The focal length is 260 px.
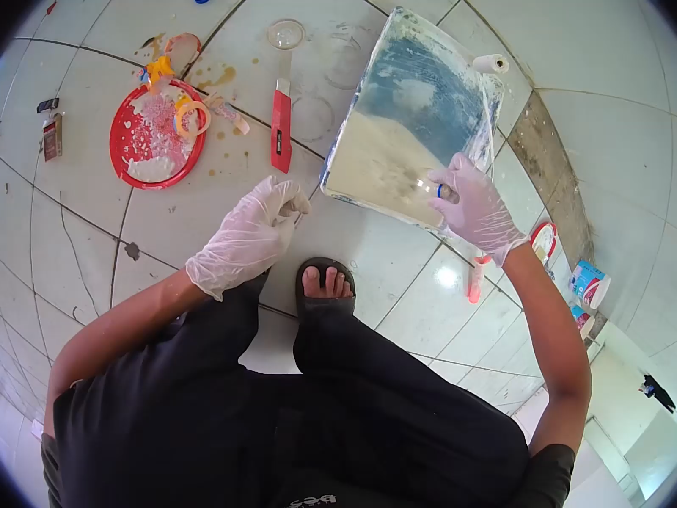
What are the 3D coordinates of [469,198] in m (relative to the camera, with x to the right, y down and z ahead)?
(0.156, -0.068, 0.279)

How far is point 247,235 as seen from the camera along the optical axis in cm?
23.5

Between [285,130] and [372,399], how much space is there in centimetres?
40.3

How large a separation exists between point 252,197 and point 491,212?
0.901 ft

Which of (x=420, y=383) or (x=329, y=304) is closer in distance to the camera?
(x=420, y=383)

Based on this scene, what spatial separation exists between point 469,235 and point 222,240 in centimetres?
28.6

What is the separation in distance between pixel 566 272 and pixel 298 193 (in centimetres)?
119.7

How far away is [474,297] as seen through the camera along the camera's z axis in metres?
0.63

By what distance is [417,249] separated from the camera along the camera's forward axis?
0.55 metres

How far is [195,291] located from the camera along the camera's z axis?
213 mm

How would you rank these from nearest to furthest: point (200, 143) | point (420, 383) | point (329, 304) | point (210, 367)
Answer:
point (210, 367), point (420, 383), point (200, 143), point (329, 304)

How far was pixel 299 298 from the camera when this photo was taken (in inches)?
19.32

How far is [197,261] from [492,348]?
1062mm

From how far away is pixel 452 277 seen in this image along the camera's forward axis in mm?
613

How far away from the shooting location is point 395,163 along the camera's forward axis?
423 millimetres

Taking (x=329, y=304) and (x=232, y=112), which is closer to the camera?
(x=232, y=112)

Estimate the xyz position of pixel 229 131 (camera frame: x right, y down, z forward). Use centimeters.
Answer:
(-17.4, -19.5, 35.6)

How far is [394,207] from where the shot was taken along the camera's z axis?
44.6cm

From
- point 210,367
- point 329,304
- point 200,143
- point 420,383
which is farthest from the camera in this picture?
point 329,304

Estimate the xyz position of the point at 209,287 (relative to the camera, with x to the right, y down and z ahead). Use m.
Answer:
(-0.120, 0.030, 0.218)

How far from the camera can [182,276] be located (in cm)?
21.2

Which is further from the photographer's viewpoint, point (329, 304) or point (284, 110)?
point (329, 304)

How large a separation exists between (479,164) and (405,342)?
49.1 centimetres
